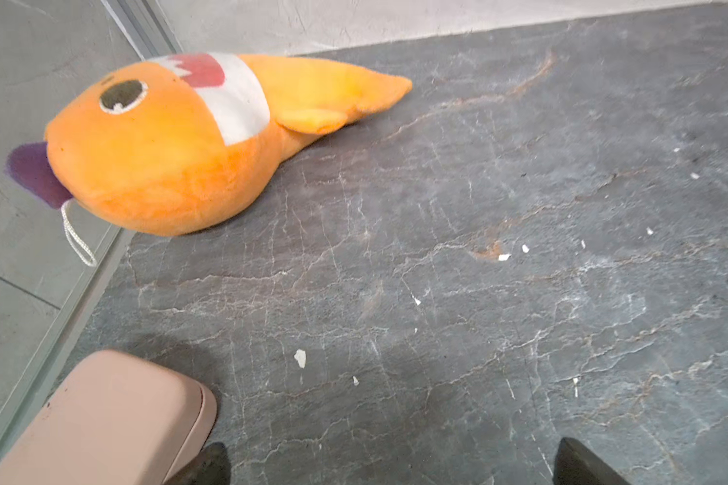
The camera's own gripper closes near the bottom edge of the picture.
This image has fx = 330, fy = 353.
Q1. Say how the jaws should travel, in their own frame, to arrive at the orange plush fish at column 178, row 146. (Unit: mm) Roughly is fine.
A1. left: 115, up: 68 and forward: 124

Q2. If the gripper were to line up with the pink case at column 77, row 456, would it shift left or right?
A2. left

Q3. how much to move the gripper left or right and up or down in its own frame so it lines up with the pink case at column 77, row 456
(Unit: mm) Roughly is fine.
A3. left: 135 and down: 38

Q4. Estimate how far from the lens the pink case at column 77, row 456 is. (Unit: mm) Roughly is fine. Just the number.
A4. 139

